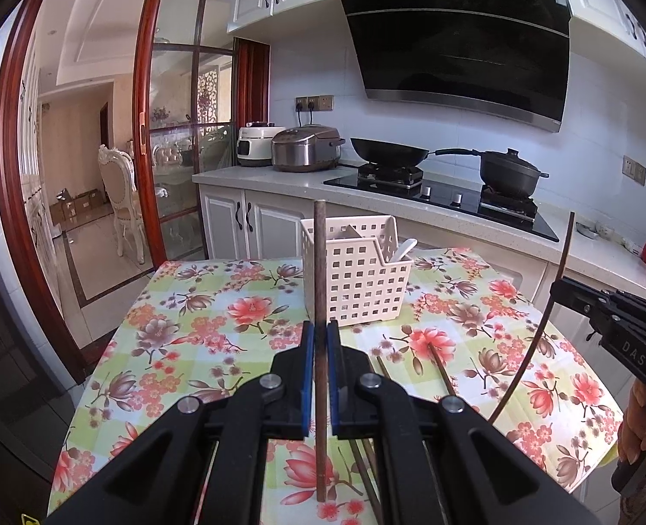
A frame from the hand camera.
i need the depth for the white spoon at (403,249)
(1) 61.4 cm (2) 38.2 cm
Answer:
2
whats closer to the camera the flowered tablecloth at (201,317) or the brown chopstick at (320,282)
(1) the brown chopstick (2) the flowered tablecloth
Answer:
1
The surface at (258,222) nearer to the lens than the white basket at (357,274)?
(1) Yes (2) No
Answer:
2
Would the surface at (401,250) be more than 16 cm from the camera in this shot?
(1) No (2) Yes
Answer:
2
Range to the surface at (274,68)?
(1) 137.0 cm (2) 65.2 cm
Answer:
1
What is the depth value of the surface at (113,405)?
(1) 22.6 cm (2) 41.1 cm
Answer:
1
